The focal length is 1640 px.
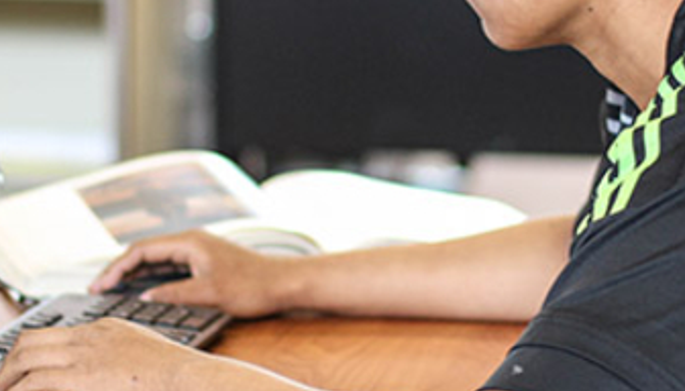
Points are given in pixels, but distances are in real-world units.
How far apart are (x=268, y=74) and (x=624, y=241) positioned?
9.44ft

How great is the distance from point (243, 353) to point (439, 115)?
2.49 m

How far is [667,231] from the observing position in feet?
3.40

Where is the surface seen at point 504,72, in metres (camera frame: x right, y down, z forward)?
(0.37, -0.28, 3.80)

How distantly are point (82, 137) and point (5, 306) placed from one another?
2745 mm

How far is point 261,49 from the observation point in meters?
3.88

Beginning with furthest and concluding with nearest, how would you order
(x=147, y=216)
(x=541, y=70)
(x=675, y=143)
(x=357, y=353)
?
(x=541, y=70) > (x=147, y=216) > (x=357, y=353) > (x=675, y=143)

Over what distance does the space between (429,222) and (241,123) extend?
2.21m

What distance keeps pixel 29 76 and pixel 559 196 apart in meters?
1.56

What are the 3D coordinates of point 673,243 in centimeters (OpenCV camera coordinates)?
(21, 3, 103)

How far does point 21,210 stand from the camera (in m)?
1.69

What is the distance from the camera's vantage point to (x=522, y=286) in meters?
1.52

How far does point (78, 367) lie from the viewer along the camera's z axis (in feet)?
3.83

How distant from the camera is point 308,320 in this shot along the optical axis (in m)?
1.52

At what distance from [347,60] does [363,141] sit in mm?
196

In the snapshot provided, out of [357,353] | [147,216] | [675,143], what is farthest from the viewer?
[147,216]

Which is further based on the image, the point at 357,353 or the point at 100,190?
the point at 100,190

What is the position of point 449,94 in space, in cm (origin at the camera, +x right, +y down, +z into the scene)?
(25, -23, 384)

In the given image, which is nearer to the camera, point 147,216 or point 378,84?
point 147,216

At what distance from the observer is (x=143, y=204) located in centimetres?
170

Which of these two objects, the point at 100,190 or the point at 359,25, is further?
the point at 359,25

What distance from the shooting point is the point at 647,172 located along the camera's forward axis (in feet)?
3.53

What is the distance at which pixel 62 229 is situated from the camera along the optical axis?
165 cm
